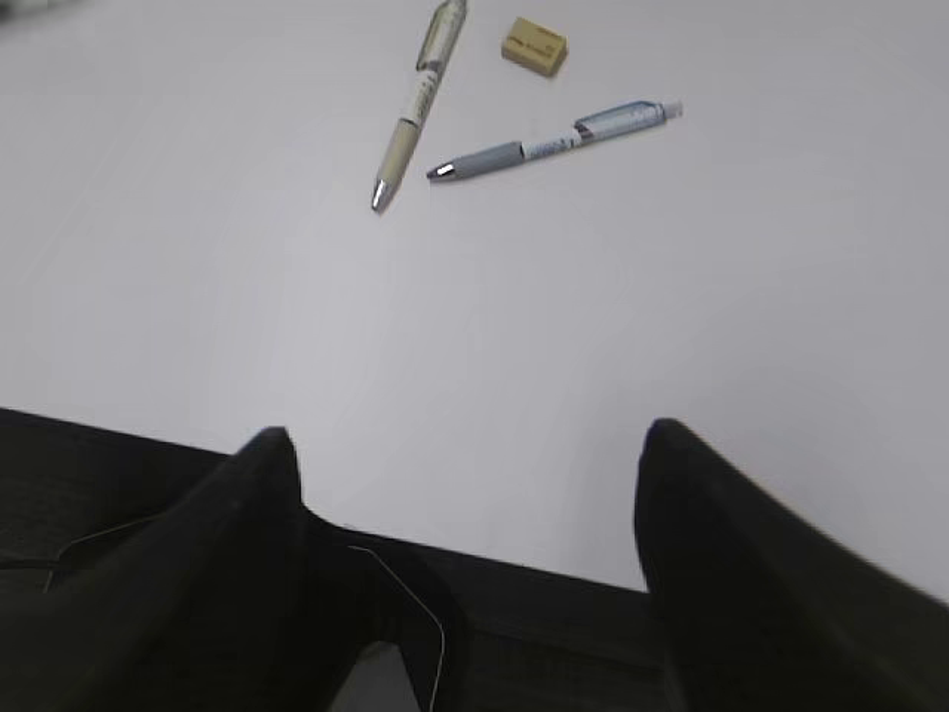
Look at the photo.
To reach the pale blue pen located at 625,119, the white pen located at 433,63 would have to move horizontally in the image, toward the right.
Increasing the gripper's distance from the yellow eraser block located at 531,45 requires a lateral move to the left.
